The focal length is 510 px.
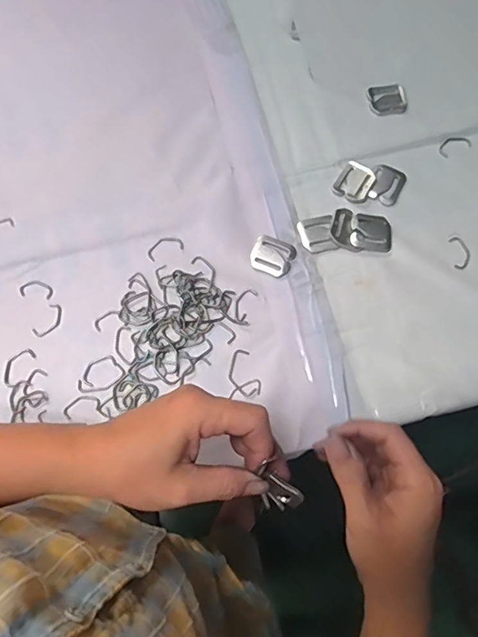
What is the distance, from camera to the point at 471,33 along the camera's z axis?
0.545 m

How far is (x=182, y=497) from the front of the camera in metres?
0.291

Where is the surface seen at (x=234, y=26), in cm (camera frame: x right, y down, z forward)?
(-0.5, -32.3, 55.9)

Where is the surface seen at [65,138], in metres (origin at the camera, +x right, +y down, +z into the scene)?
(-0.176, -0.183, 0.513)

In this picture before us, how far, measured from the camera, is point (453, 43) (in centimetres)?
54.2

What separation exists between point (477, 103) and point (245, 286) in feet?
1.016

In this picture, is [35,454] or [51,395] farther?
[51,395]

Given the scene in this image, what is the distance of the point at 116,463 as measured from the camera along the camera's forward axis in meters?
0.289

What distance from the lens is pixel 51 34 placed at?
54.3 centimetres

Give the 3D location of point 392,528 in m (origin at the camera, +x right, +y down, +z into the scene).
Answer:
(0.093, 0.127, 0.306)

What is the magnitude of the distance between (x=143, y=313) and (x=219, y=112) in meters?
0.228

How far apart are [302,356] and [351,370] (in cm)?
4.5

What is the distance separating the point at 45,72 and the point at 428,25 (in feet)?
1.364

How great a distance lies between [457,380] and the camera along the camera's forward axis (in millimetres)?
445

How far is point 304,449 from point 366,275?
17.1 cm

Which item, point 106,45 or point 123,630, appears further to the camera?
point 106,45

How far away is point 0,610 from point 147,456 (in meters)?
0.101

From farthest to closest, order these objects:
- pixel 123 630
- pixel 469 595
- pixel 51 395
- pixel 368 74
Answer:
pixel 469 595 > pixel 368 74 > pixel 51 395 > pixel 123 630

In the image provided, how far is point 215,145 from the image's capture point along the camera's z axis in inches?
20.28

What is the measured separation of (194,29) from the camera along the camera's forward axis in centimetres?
55.3

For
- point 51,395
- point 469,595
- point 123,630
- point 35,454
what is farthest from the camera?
point 469,595

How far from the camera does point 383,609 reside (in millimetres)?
309

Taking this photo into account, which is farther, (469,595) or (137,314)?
(469,595)
